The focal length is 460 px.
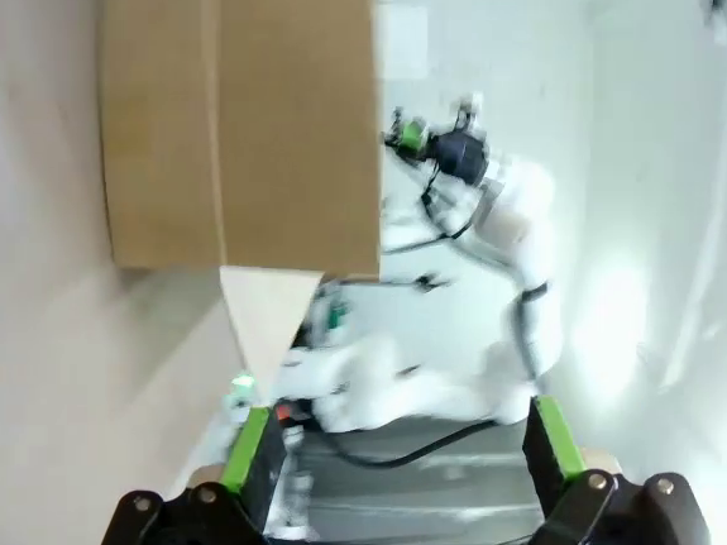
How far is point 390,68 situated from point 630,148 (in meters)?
1.431

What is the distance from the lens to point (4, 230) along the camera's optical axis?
220 mm

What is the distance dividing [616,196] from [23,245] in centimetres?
282.9

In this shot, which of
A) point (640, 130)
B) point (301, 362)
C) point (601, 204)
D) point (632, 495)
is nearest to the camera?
point (632, 495)

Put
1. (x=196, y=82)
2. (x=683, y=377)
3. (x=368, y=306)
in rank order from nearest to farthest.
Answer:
(x=196, y=82) < (x=683, y=377) < (x=368, y=306)

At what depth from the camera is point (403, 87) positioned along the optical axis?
114.78 inches

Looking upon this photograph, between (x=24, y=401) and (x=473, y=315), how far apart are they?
328.8cm

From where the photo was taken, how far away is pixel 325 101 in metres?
0.295

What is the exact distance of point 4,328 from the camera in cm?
22.0

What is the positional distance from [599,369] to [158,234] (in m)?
2.818

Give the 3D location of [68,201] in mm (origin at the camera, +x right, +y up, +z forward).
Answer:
(-215, 51, 284)

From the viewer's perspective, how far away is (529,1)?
8.350 ft

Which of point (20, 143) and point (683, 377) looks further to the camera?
point (683, 377)

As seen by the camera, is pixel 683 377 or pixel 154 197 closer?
pixel 154 197

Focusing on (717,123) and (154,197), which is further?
(717,123)

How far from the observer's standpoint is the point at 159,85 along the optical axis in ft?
0.976

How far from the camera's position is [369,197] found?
0.312 meters

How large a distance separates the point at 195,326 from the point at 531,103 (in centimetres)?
289.8

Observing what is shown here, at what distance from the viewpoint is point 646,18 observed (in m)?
1.874

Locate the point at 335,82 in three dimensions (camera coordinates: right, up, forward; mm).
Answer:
(-19, 128, 291)

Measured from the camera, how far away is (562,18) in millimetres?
2544

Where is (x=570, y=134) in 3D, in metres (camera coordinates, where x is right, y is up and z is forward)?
(1.416, 0.943, 2.823)

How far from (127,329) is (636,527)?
40.4cm
